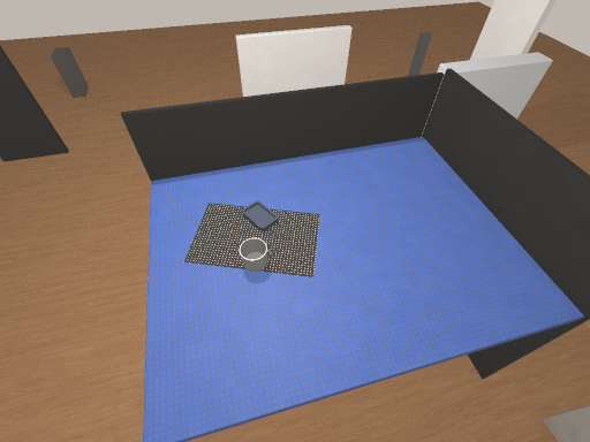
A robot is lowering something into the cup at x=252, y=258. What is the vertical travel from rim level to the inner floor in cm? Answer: 7
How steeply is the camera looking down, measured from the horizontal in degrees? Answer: 50
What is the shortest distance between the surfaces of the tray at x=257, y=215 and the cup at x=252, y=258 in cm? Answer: 9
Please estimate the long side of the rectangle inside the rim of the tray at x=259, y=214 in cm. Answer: 11
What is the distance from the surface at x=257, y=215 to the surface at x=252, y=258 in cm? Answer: 19
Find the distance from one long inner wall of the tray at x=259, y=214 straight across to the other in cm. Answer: 7
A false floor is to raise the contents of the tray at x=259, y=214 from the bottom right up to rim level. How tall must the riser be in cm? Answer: 1
